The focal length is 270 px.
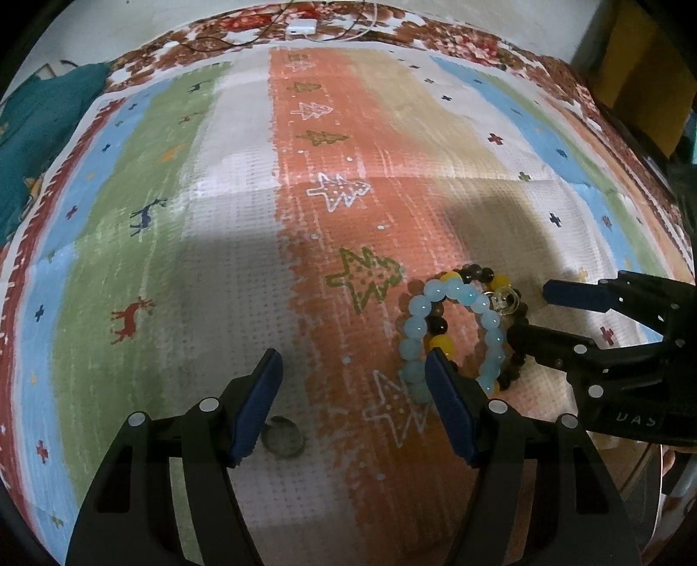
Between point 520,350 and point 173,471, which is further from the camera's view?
point 520,350

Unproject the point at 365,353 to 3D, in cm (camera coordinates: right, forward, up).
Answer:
(0.6, 12.5, -3.1)

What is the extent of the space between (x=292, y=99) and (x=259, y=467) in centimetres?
31.6

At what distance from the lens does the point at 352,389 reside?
0.381 feet

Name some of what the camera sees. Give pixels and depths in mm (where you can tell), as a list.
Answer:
- floral bedsheet [471,39]
- soft striped mat [244,243]: 145 mm
- white charger [301,27]

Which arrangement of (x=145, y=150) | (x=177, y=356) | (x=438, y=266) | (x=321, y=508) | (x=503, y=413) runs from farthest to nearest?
(x=145, y=150), (x=438, y=266), (x=177, y=356), (x=321, y=508), (x=503, y=413)

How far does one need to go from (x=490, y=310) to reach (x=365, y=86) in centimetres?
29.6

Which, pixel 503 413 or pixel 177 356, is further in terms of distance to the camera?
pixel 177 356

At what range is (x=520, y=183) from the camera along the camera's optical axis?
0.205 meters

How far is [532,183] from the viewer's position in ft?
0.685

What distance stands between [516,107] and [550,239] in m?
0.328

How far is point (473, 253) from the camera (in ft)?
0.525

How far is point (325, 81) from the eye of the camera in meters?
0.262

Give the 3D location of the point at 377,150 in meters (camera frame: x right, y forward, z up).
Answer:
(0.019, 0.197, 0.111)

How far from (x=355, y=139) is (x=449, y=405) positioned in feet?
0.676

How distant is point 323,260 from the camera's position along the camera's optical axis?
5.71 inches

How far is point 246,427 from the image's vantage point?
0.233 ft

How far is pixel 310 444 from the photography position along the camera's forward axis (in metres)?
0.102
